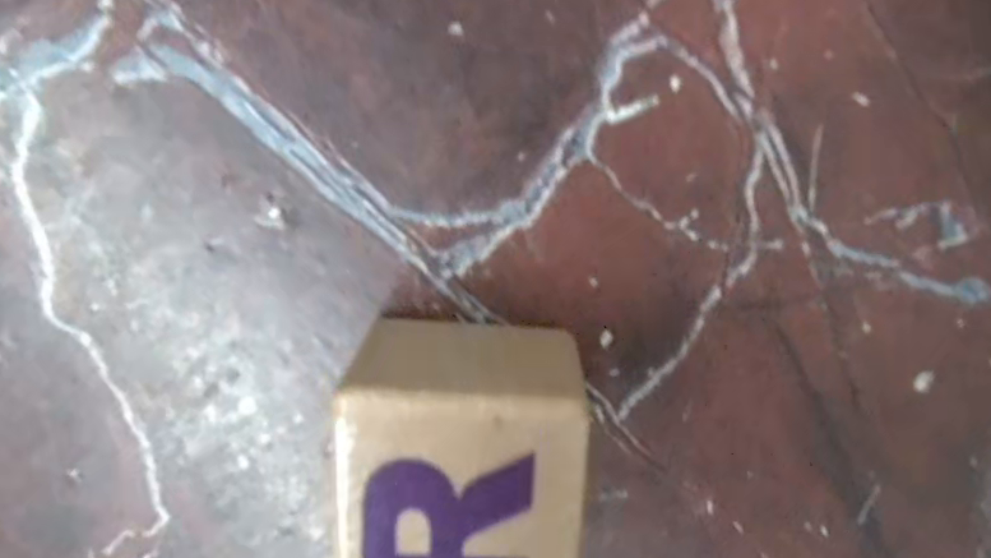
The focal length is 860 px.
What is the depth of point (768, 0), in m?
0.113
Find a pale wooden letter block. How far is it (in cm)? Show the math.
Position in the image: (461, 402)
Opposite edges: (334, 471), (584, 481)
Size in pixels = sqrt((584 - 334)^2 + (481 - 471)^2) = 250 px
Real size ≈ 2.9 cm
Distance from the camera = focal length * real size / size in pixels = 860 * 2.9 / 250 = 10.0 cm
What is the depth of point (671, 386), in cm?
13.0
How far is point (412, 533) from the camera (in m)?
0.102
